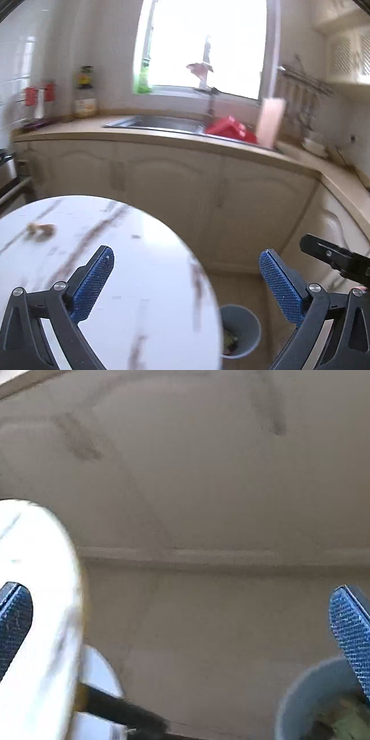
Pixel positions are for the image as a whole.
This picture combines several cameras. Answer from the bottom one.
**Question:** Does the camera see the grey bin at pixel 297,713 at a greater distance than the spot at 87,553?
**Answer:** No.

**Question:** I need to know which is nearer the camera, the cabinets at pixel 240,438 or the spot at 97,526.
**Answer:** cabinets at pixel 240,438

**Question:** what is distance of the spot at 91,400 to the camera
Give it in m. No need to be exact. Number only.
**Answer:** 0.63

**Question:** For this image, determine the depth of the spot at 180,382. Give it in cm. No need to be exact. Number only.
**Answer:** 55

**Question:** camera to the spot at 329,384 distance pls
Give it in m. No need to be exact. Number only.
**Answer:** 0.47

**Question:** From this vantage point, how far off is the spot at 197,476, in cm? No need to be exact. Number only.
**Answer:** 75

